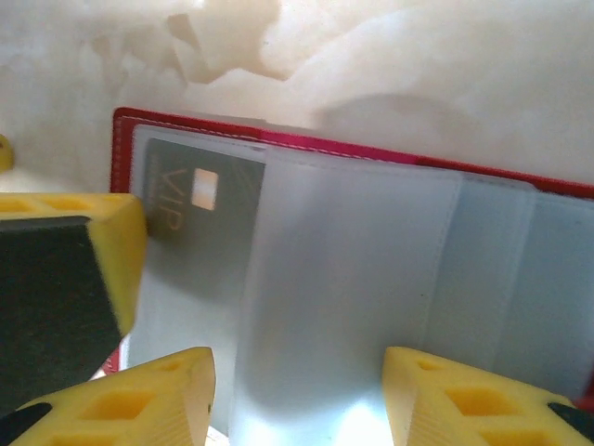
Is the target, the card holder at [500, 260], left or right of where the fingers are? right
